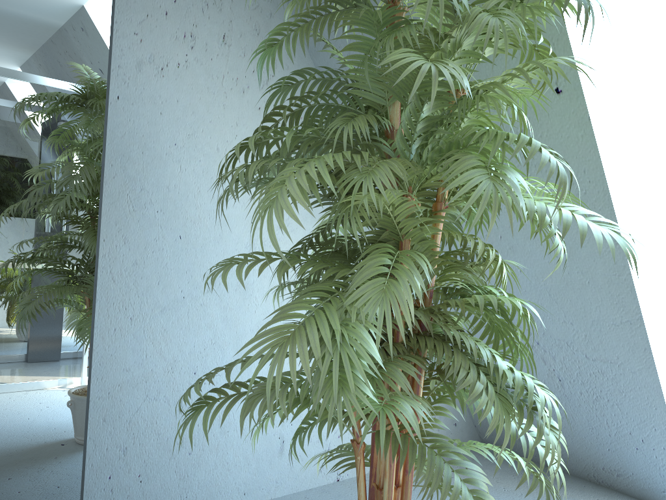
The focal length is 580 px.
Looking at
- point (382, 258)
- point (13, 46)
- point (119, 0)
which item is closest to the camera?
point (382, 258)

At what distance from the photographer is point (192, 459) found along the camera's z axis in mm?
2202

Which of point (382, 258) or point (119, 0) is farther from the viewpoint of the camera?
point (119, 0)

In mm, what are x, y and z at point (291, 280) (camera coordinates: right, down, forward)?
(-179, 132, 2465)

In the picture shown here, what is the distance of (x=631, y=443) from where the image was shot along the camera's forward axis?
2.51 metres

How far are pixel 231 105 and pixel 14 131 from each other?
0.77 meters

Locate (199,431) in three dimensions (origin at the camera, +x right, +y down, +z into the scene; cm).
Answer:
(-51, 70, 222)

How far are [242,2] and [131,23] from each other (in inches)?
18.9

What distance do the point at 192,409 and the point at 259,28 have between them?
1615 mm

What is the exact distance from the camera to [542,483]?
1490mm

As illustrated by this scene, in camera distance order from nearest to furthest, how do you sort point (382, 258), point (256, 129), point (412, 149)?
point (382, 258)
point (412, 149)
point (256, 129)

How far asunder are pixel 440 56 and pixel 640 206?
1.22 m

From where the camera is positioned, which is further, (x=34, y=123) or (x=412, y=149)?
(x=34, y=123)

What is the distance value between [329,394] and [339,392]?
0.02 m

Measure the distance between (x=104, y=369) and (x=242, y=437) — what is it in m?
0.65

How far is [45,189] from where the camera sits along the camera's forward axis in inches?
73.1

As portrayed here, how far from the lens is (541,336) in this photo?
2.51 meters

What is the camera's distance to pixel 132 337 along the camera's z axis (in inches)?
80.2

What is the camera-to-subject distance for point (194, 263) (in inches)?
85.8

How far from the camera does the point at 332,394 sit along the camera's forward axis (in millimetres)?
973

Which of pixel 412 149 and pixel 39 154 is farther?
pixel 39 154

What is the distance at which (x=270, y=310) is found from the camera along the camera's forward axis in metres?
2.40

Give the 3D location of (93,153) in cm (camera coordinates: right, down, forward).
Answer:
(-81, -33, 195)
